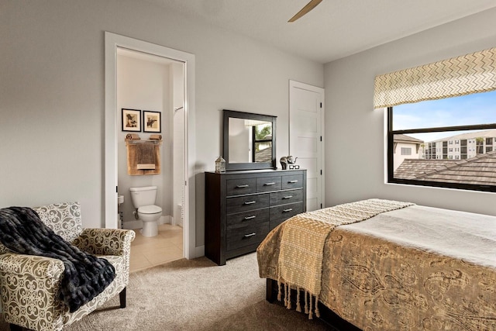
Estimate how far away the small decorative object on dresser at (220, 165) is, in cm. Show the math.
Opposite edges: (220, 155), (220, 173)
Real span ≈ 20.8 cm
Span in pixels = 173 − 155 = 18 px
Focal length ≈ 260 px
Distance from the camera = focal length × real span / span in pixels = 260 × 20.8 / 18 = 300.4 cm
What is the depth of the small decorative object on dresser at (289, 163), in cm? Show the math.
Opposite edges: (281, 165), (299, 165)
Real span ≈ 26.7 cm
Span in pixels = 299 − 281 = 18 px
Distance from the camera = focal length × real span / span in pixels = 260 × 26.7 / 18 = 385.7 cm
